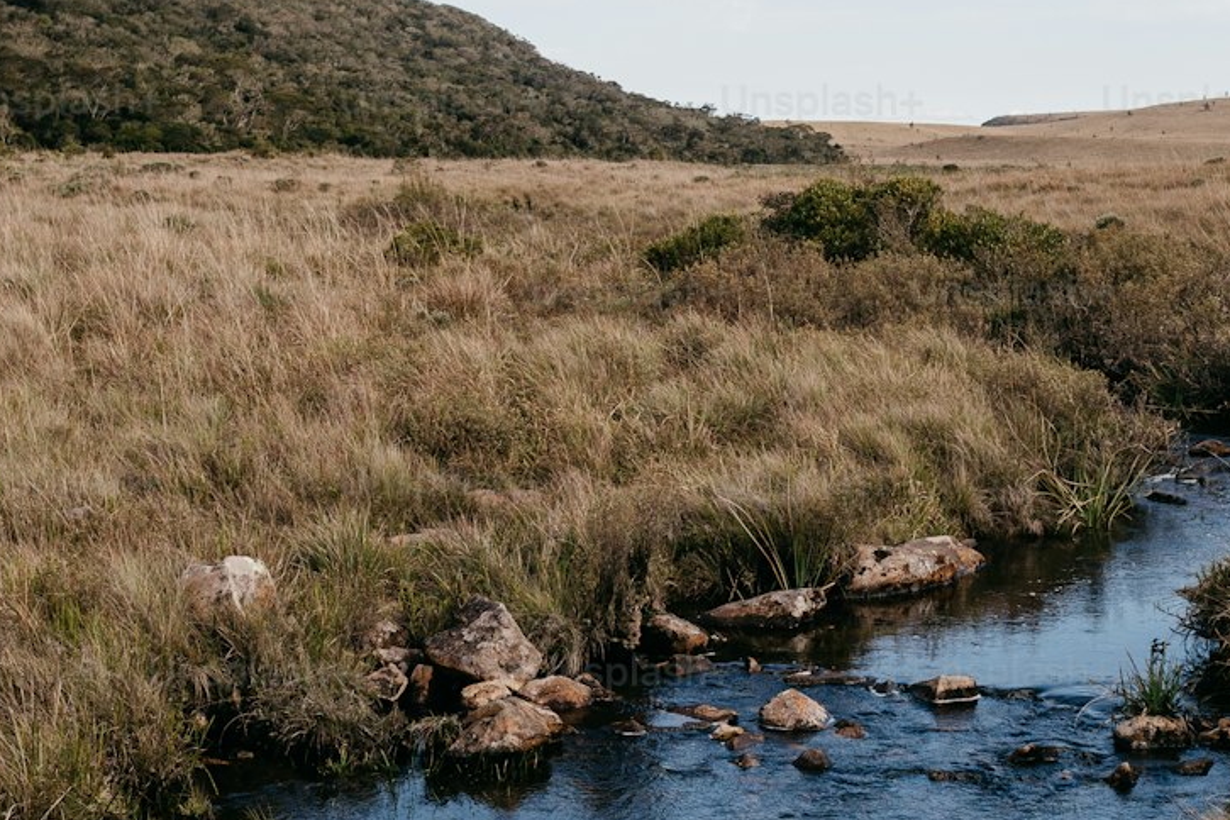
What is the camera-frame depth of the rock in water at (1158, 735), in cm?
776.6
